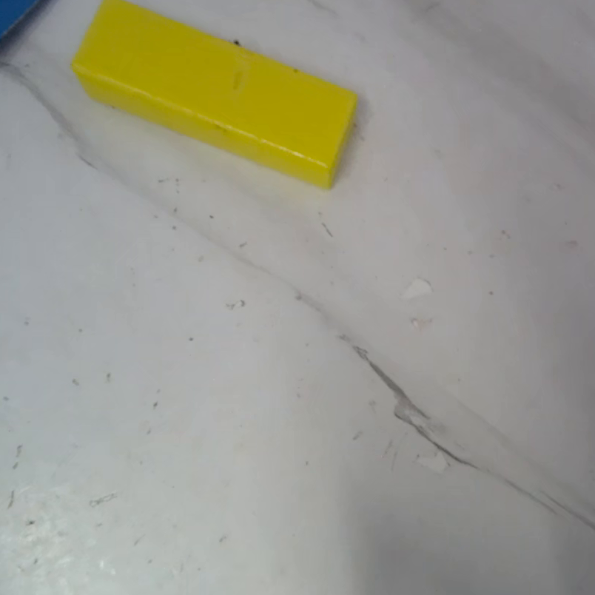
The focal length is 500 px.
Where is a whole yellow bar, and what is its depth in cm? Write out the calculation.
Position in the image: (214, 92)
Opposite edges: (83, 39), (346, 143)
Span in the image = √((346 − 83)² + (143 − 39)²) = 283 px
Real span ≈ 9.4 cm
Distance = focal length × real span / span in the image = 500 × 9.4 / 283 = 16.6 cm
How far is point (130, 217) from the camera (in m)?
0.169
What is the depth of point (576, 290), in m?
0.185
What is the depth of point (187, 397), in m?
0.161
